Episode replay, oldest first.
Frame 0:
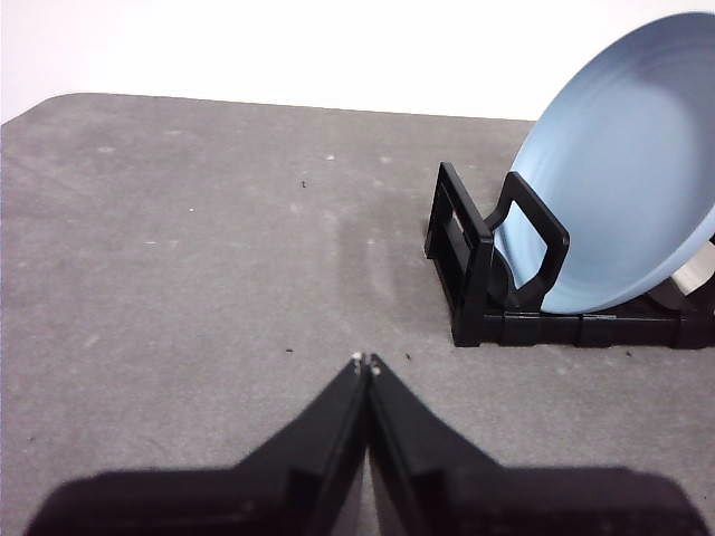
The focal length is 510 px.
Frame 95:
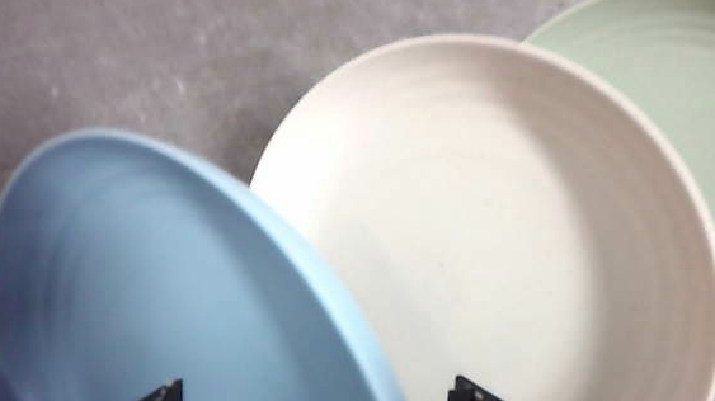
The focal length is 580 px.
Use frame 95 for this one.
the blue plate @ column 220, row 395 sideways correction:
31 millimeters left
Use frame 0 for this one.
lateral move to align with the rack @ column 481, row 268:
66 millimeters right
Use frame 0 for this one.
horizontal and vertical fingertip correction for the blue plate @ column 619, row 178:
170 millimeters right / 9 millimeters up
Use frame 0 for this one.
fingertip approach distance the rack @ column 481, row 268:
158 millimeters
